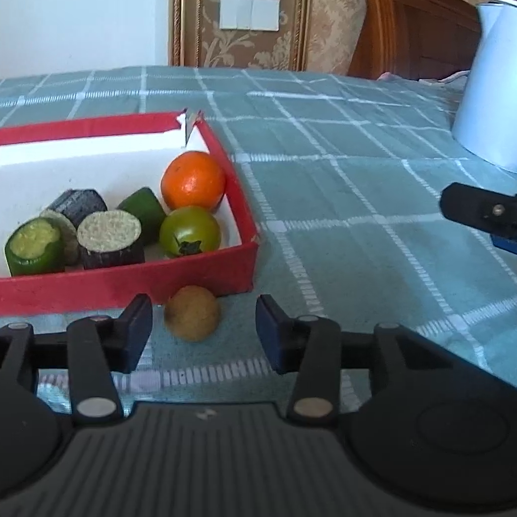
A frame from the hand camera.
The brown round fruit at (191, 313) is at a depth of 16.1 cm.
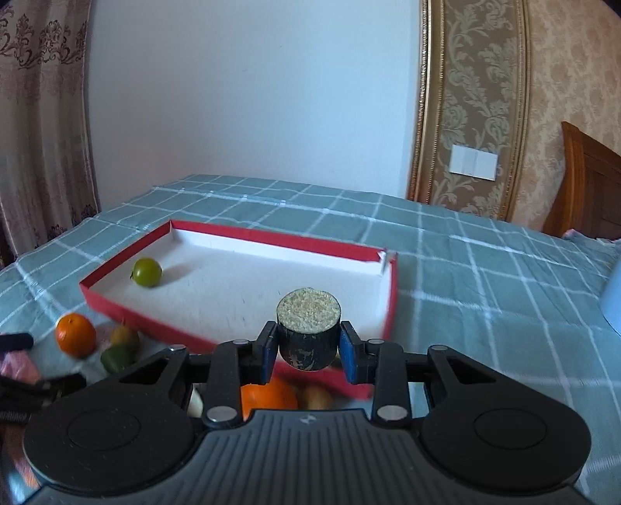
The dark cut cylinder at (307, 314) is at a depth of 12.0 cm.
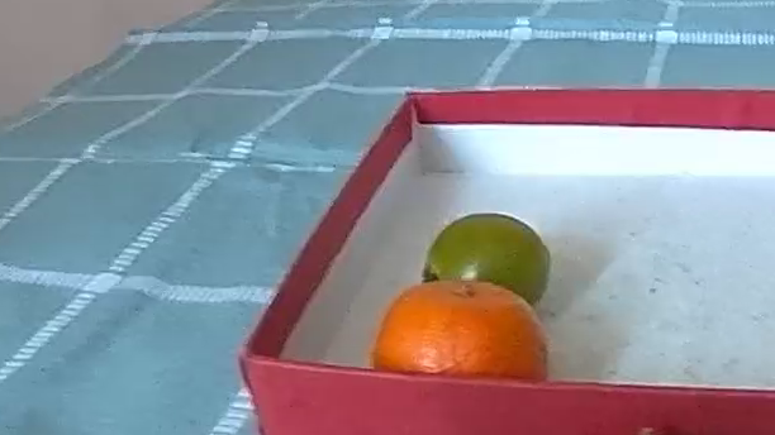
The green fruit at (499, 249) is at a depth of 27.0 cm.
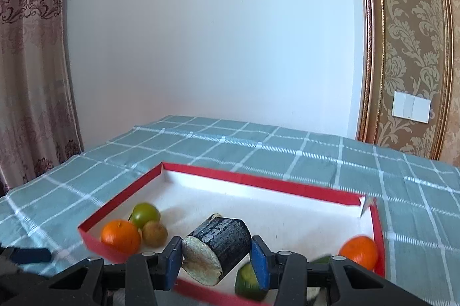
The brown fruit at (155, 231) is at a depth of 26.4 cm.
